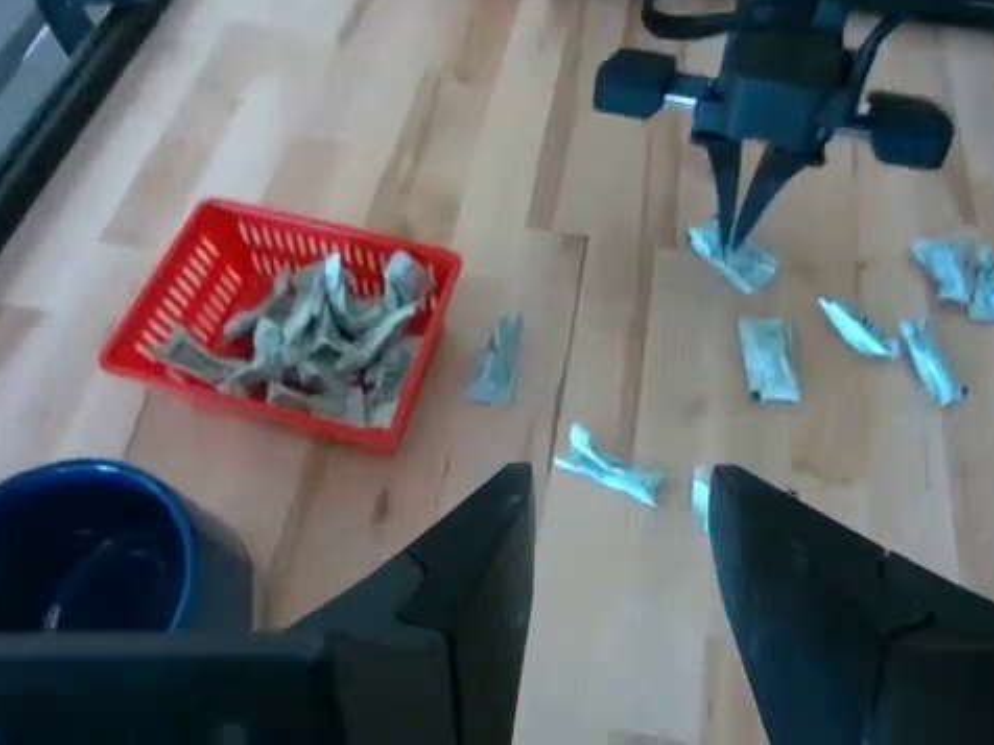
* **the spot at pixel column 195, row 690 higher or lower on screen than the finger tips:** lower
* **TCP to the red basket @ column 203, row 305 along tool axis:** 27 cm
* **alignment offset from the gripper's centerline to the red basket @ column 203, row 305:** 21 cm left, 4 cm down
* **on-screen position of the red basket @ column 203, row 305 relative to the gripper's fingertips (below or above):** above
